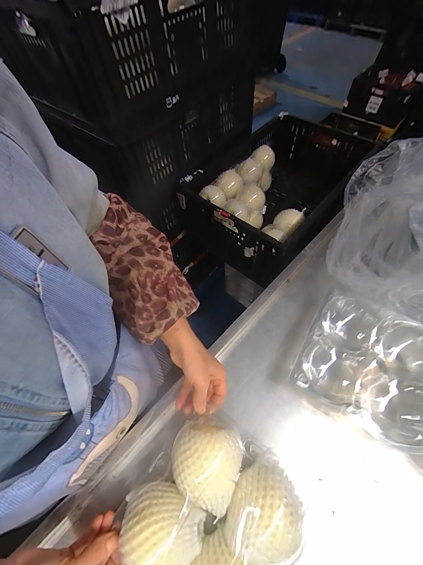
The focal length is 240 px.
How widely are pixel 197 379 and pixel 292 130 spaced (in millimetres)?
1009

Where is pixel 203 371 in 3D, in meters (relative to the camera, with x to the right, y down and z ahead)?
(-0.010, 0.121, 0.324)

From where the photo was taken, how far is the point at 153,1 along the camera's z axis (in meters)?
0.45

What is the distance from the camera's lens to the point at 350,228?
0.55m

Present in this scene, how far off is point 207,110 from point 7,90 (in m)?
0.67

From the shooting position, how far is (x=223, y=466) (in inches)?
11.23

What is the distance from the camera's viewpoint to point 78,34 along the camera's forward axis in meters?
0.40

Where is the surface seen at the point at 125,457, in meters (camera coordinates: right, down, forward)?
(-0.132, 0.268, 0.363)

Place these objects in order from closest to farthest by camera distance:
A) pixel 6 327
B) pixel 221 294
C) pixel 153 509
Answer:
pixel 6 327, pixel 153 509, pixel 221 294

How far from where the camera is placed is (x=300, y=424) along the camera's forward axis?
37.4 cm

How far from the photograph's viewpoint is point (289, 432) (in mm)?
371

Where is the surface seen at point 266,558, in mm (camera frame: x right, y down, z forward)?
(59, 295, 253)

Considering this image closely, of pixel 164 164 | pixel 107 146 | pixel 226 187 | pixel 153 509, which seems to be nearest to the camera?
pixel 153 509

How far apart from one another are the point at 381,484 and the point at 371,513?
0.04 meters

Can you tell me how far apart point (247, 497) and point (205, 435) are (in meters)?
0.08

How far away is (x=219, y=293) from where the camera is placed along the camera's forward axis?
146.9 centimetres

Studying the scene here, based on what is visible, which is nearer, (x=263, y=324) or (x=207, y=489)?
(x=207, y=489)

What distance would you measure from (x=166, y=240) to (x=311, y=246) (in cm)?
32.7

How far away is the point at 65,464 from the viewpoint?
273 mm

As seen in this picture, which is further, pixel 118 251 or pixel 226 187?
pixel 226 187

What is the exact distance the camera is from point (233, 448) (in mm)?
297

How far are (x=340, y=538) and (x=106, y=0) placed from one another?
87.0 cm

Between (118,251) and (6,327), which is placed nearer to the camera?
(6,327)
